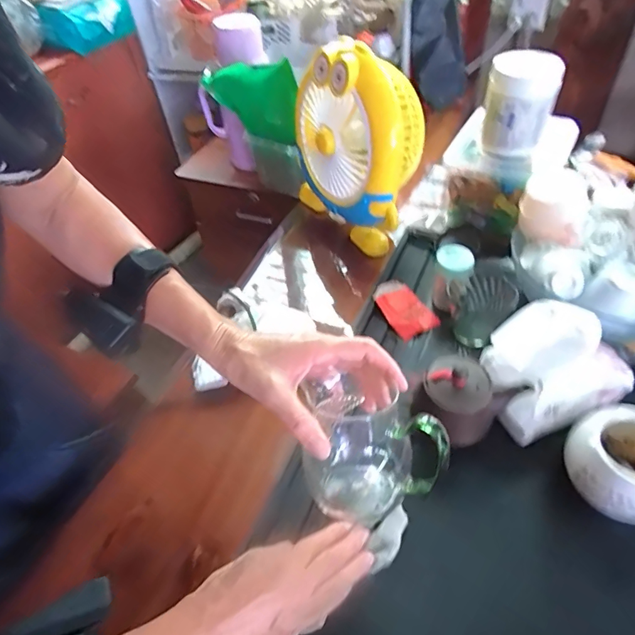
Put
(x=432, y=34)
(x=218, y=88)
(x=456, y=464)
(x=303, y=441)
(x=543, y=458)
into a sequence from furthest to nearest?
(x=432, y=34) > (x=218, y=88) > (x=456, y=464) > (x=543, y=458) > (x=303, y=441)

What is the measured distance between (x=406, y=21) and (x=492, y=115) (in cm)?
57.3

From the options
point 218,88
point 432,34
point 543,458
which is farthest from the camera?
point 432,34

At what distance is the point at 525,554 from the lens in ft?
1.539

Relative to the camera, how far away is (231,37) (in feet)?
2.715

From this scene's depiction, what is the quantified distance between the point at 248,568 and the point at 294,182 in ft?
2.410

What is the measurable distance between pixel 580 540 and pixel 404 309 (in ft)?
1.097

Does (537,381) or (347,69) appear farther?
(347,69)

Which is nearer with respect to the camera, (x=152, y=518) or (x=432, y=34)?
(x=152, y=518)

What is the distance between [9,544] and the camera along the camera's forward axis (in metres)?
0.458

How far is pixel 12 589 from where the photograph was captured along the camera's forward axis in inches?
17.05

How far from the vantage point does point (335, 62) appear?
563 mm

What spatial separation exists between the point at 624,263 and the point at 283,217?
0.659 m

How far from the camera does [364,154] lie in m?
0.609

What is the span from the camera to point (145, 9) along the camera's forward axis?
3.886ft

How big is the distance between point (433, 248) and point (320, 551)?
49.4 centimetres

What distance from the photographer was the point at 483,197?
2.240 ft

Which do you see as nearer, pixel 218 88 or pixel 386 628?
pixel 386 628

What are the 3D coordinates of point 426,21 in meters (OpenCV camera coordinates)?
(0.249, -0.675, 1.014)

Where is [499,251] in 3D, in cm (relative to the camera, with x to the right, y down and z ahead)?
(28.9, -10.4, 70.5)

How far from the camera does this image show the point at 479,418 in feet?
1.521

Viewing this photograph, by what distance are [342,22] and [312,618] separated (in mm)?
1217

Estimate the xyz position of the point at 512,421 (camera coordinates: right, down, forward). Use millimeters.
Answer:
(210, 112, 479)
